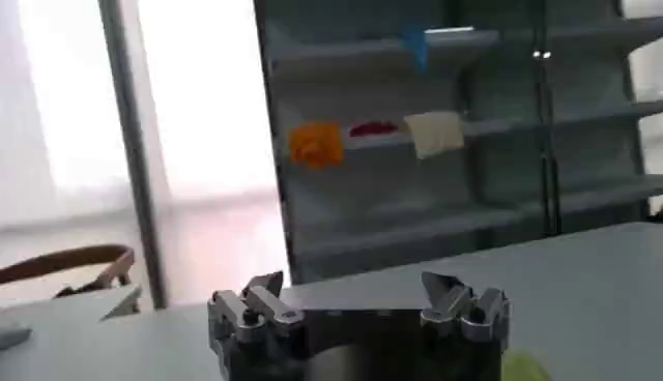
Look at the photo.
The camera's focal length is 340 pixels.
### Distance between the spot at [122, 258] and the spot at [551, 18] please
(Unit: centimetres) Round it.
226 centimetres

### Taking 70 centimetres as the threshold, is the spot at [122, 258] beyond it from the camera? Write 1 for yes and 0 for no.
1

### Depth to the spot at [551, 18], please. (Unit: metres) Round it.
1.66 metres

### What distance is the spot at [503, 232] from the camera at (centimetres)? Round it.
158 centimetres

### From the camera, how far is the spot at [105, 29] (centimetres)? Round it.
158 centimetres

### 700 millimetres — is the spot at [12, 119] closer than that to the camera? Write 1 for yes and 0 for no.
0

